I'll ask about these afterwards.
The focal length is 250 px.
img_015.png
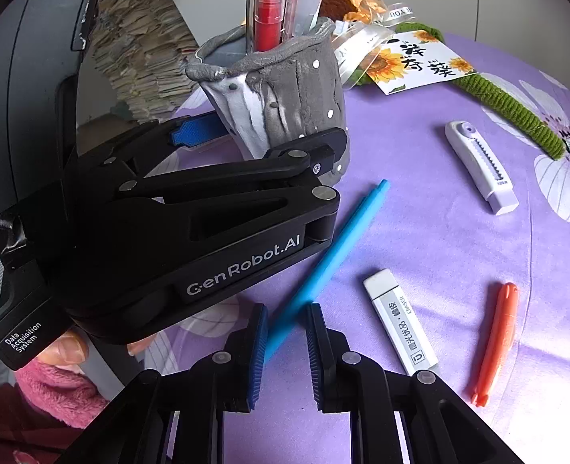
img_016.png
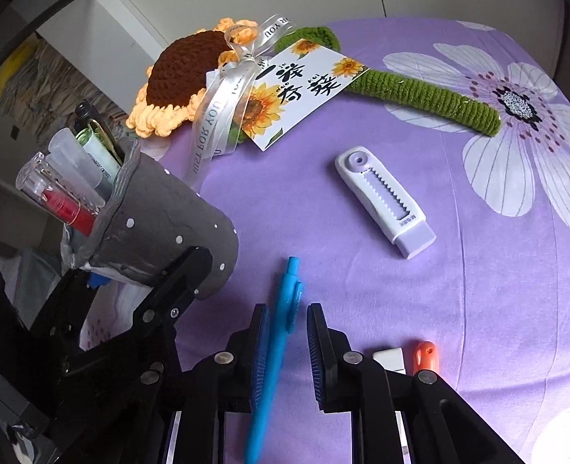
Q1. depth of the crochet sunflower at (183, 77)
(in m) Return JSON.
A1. {"result_m": 0.216}

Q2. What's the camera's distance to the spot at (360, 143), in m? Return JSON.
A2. {"result_m": 0.168}

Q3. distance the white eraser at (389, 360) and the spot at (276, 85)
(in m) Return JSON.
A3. {"result_m": 0.215}

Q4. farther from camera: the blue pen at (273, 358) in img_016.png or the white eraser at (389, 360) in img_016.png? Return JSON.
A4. {"result": "blue pen"}

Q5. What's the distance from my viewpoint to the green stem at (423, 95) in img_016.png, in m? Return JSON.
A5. {"result_m": 0.141}

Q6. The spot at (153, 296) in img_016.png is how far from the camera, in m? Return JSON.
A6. {"result_m": 0.102}

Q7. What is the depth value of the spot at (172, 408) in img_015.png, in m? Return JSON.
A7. {"result_m": 0.054}

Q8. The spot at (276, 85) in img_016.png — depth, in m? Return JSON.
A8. {"result_m": 0.186}

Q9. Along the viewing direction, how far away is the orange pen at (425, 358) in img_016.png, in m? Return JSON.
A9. {"result_m": 0.094}

